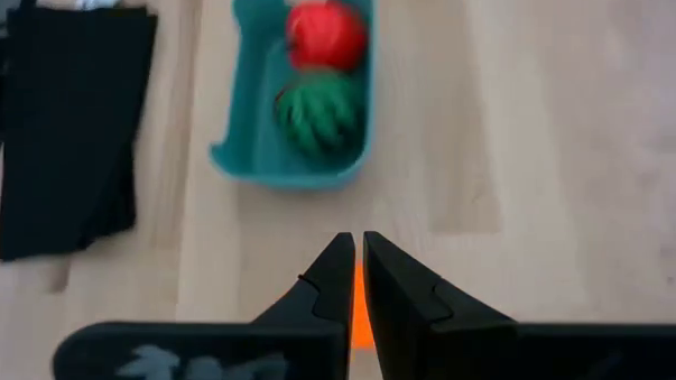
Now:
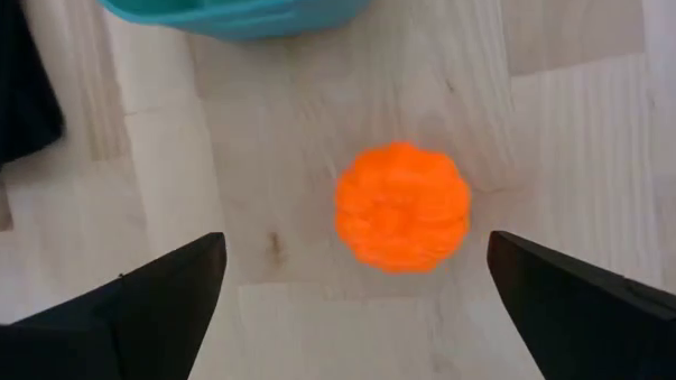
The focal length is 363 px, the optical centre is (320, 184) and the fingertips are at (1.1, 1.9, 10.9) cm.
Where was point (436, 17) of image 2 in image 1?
[391, 197]
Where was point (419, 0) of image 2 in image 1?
[382, 188]
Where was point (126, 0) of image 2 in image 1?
[226, 164]
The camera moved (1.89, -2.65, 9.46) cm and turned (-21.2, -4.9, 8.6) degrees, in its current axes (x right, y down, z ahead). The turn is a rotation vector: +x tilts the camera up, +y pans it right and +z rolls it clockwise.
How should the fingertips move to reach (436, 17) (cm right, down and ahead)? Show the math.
Match in image 1: (391, 197)
Lens distortion: small
Without the rotation = (391, 197) rotated by (21.2, 4.9, -8.6) degrees = (420, 42)
Parallax in y = 42 − 17 = 25 px
Pixels from centre = 42 − 184 = -142 px
Depth = (focal length × move down − pixels from centre × move ahead) / parallax = (363 × (-2.65) − (-142) × 9.46) / 25 = (-961.95 − (-1343.32)) / 25 = 381.37 / 25 = 15.3 cm
Right of the camera = (x − centre x) × depth / focal length = (436 − 320) × 15.3 / 363 = 4.9 cm
Down from the camera = (y − centre y) × depth / focal length = (17 − 184) × 15.3 / 363 = -7.0 cm
From the fingertips = (right, down, depth) − fingertips = (4.9, -7.0, 15.3) − (1.1, 1.9, 10.9) = (3.8, -8.9, 4.4) cm
Between the fingers? no
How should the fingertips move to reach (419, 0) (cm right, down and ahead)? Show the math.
Match in image 1: (382, 188)
Lens distortion: small, but the parallax is too slight for a reliable depth
Depth ≈ 15.3 cm
Right of the camera = (x − centre x) × depth / focal length = (419 − 320) × 15.3 / 363 = 4.2 cm
Down from the camera = (y − centre y) × depth / focal length = (0 − 184) × 15.3 / 363 = -7.8 cm
From the fingertips = (right, down, depth) − fingertips = (4.2, -7.8, 15.3) − (1.1, 1.9, 10.9) = (3.1, -9.7, 4.4) cm
Between the fingers? no
